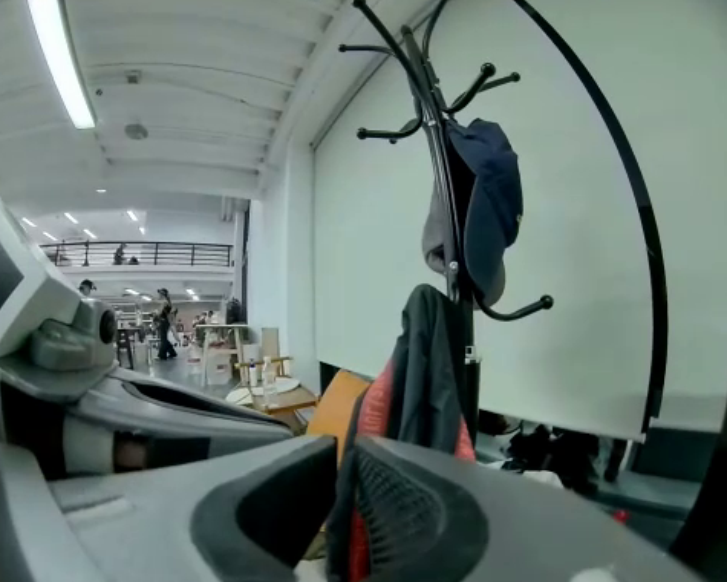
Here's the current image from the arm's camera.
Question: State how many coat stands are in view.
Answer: One coat stand

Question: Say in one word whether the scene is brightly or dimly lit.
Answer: Brightly

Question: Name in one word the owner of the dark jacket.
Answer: Unknown

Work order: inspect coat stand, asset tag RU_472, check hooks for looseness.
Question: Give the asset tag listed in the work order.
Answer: The asset tag listed is RU_472.

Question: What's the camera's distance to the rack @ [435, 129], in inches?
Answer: The depth is 13.2 inches.

